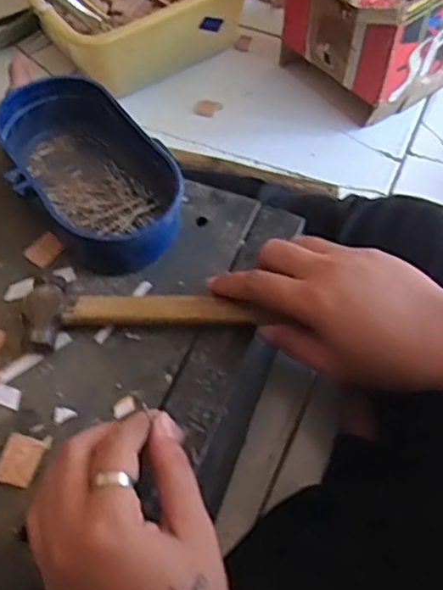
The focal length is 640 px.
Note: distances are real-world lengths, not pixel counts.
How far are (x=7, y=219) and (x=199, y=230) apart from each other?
133 millimetres

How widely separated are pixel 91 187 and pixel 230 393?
0.179 m

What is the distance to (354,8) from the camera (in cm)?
60.8

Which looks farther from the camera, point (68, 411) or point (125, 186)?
point (125, 186)

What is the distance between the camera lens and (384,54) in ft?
2.132

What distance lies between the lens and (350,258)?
1.152ft

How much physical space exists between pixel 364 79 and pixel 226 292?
427mm

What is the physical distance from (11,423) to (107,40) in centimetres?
46.7

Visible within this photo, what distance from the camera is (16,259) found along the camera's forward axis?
0.420 metres

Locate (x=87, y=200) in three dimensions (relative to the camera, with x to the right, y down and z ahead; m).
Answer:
(-0.093, -0.066, 0.441)

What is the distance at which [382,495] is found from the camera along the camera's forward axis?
0.513m

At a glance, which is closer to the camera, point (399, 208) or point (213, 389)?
point (213, 389)

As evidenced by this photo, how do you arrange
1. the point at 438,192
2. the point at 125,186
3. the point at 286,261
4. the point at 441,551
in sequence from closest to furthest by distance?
the point at 286,261 → the point at 125,186 → the point at 441,551 → the point at 438,192

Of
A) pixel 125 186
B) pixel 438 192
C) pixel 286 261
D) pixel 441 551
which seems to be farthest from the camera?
pixel 438 192

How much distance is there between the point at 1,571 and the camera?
325 millimetres

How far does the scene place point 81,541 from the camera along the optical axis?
0.267 meters

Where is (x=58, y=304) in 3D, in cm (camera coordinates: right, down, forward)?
(-9.5, 0.5, 37.7)

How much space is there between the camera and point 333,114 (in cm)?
77.0

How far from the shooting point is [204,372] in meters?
0.378

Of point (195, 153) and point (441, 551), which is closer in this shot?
point (441, 551)

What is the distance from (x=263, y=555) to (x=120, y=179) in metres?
0.306

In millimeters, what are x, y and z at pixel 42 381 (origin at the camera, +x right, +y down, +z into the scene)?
(-104, 49, 377)

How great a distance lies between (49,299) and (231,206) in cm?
14.0
